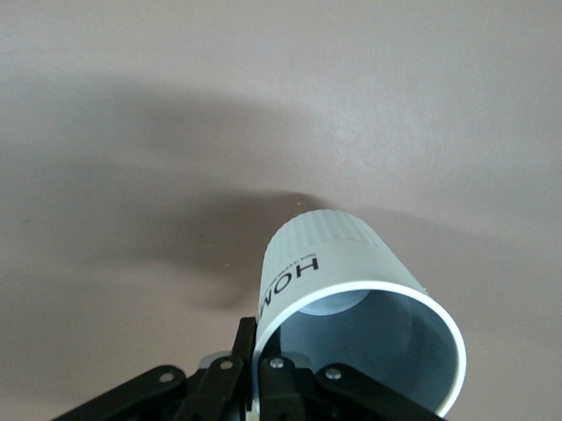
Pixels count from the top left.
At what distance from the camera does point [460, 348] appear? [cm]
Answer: 12.7cm.
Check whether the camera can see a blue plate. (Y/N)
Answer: N.
